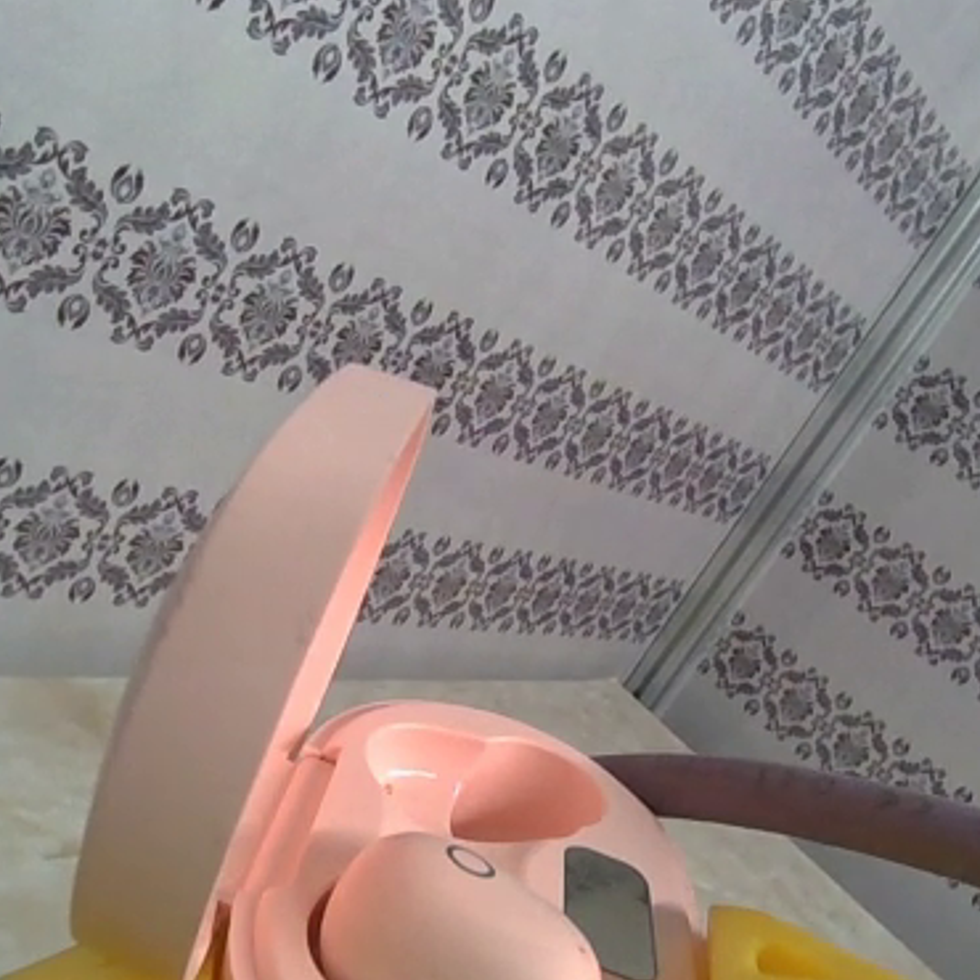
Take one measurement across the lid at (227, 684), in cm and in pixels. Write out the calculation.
True size ~ 4.8 cm
Opposite edges: (114, 956), (359, 369)
Size in pixels = sqrt((359 - 114)**2 + (956 - 369)**2) = 636 px
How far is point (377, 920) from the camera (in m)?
0.074
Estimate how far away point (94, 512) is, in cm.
49.0
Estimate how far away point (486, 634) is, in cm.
78.0
